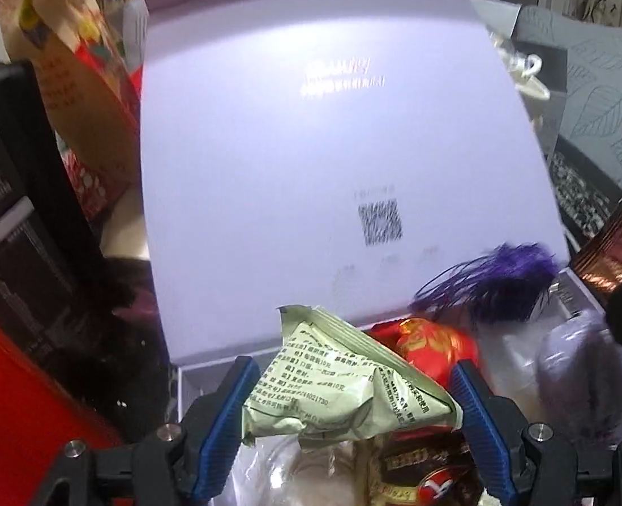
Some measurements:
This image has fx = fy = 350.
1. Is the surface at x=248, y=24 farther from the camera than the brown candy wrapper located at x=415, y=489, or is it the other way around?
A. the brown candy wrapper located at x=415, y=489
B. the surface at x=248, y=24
B
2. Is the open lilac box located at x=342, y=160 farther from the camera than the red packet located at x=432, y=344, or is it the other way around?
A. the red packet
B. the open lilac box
B
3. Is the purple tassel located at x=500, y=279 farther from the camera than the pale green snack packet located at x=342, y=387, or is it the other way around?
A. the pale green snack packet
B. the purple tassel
B
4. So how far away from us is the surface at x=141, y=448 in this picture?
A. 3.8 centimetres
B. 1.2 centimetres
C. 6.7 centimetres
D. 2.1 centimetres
C
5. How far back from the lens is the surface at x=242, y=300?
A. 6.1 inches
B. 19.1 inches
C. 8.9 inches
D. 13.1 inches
A
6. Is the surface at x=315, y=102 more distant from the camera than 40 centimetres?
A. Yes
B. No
B
